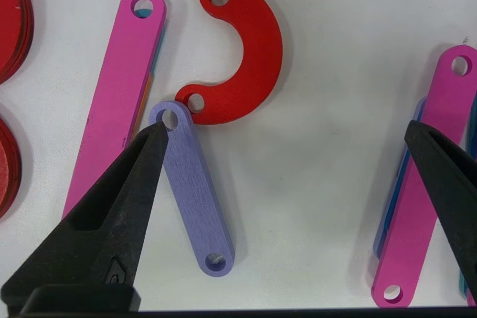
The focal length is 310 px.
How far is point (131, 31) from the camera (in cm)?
13.5
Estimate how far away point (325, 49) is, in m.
0.15
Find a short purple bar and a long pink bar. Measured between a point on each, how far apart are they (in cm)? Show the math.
Short purple bar: pixel (192, 189), depth ~ 14.6 cm
Long pink bar: pixel (114, 99), depth ~ 13.8 cm
Offset across the image ~ 5.3 cm
Depth offset = 14.6 - 13.8 = 0.8 cm
Distance = sqrt(offset across the image**2 + depth offset**2) = sqrt(5.3**2 + 0.8**2) = 5.4 cm
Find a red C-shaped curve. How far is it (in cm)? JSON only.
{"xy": [244, 59], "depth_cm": 14.3}
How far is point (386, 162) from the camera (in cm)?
15.3
